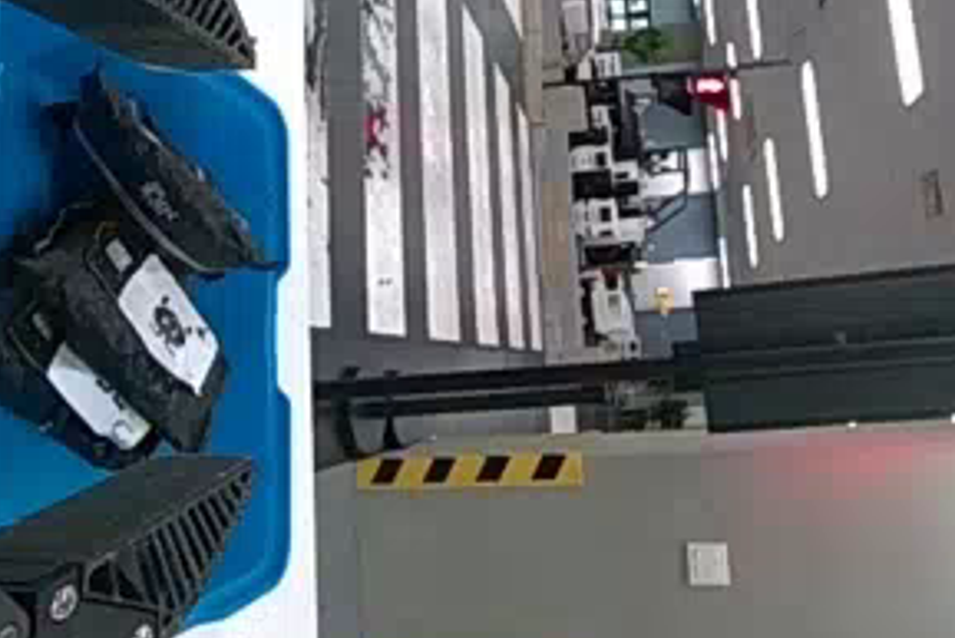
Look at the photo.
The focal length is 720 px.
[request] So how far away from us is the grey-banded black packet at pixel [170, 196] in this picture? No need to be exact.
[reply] around 15 inches
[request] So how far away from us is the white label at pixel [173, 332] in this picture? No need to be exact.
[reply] around 15 inches
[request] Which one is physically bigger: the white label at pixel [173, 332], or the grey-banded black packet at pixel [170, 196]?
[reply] the grey-banded black packet
